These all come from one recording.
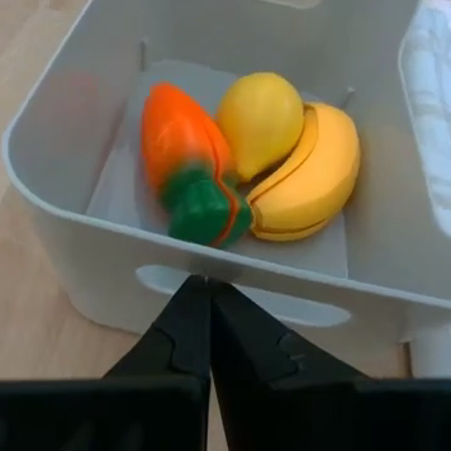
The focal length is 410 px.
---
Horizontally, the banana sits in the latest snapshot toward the right.
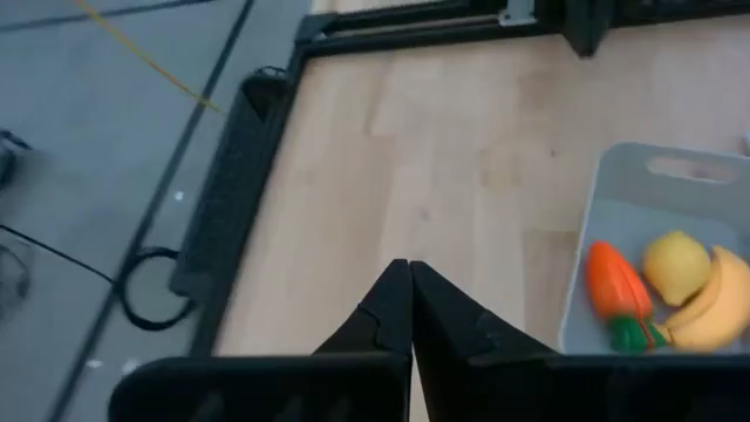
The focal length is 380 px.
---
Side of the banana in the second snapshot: right.
